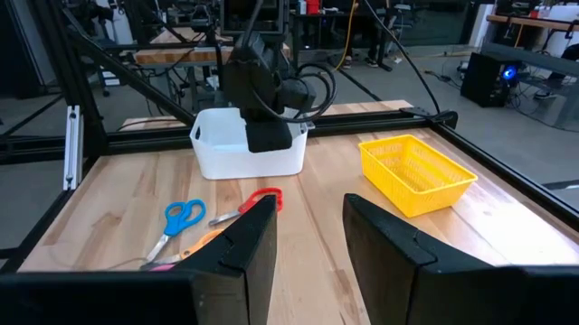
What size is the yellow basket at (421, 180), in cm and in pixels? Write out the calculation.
Real span: about 17.2 cm
Edges: (359, 143), (454, 203)
Span in the image = sqrt((454 - 359)^2 + (203 - 143)^2) = 112 px
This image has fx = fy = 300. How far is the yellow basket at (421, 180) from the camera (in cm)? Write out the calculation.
Depth = focal length * real span / span in the image = 300 * 17.2 / 112 = 46.1 cm
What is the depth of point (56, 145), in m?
0.576
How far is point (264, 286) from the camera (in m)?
0.079
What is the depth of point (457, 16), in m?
4.862
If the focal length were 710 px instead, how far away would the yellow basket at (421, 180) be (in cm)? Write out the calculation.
Depth = focal length * real span / span in the image = 710 * 17.2 / 112 = 109.0 cm
